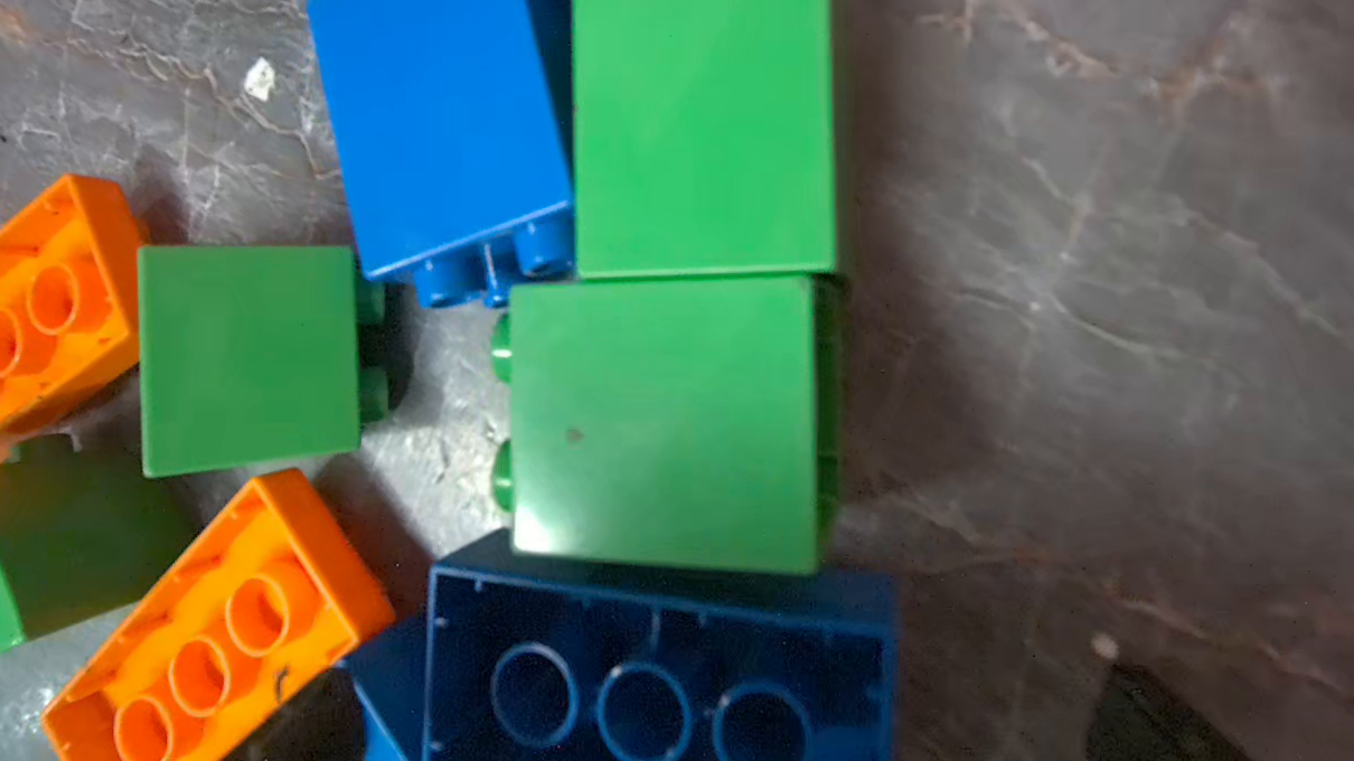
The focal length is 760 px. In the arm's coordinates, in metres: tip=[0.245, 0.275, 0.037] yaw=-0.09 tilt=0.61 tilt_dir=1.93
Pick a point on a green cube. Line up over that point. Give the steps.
Green cube: pixel (702, 15)
Spot straight below the gripper: (715, 705)
Gap right in the image ≈ 0.002 m
Gap up in the image ≈ 0.079 m
Image right, in the arm's axes = (cos(yaw), sin(yaw)) = (cos(-0.09), sin(-0.09)) = (0.996, -0.090)
Image up, in the arm's axes = (-sin(yaw), cos(yaw)) = (0.090, 0.996)
Move = gap right × image right + gap up × image up = 0.002 × (0.996, -0.090) + 0.079 × (0.090, 0.996) = (0.009, 0.079) m
New position = tip + move = (0.245, 0.275) + (0.009, 0.079) = (0.254, 0.354) m
Length of the move = √(0.009² + 0.079²) = 0.080 m
Lined up already (within 0.02 m)? 0.080 ≥ 0.02, so no
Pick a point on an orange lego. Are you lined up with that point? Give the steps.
Orange lego: pixel (270, 598)
Spot straight below the gripper: (715, 705)
Gap right in the image ≈ -0.085 m
Gap up in the image ≈ 0.002 m
Image right, in the arm's axes = (cos(yaw), sin(yaw)) = (cos(-0.09), sin(-0.09)) = (0.996, -0.090)
Image up, in the arm's axes = (-sin(yaw), cos(yaw)) = (0.090, 0.996)
Move = gap right × image right + gap up × image up = -0.085 × (0.996, -0.090) + 0.002 × (0.090, 0.996) = (-0.084, 0.010) m
New position = tip + move = (0.245, 0.275) + (-0.084, 0.010) = (0.161, 0.285) m
Length of the move = √((-0.084)² + 0.010²) = 0.085 m
Lined up (within 0.02 m)? 0.085 ≥ 0.02, so no
